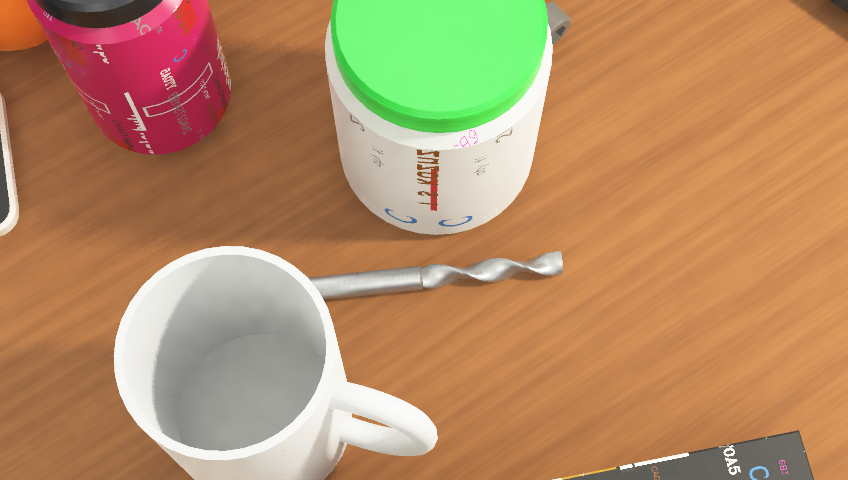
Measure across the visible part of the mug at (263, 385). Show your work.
Real span ≈ 6.8 cm
Opposite edges: (177, 461), (333, 326)
Span in pixels = √((333 − 177)² + (461 − 326)²) = 206 px
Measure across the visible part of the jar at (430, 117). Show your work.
Real span ≈ 7.8 cm
Opposite edges: (334, 117), (540, 117)
Span in pixels = 540 − 334 = 206 px
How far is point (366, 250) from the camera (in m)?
0.527
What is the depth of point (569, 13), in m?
0.567
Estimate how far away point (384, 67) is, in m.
0.432
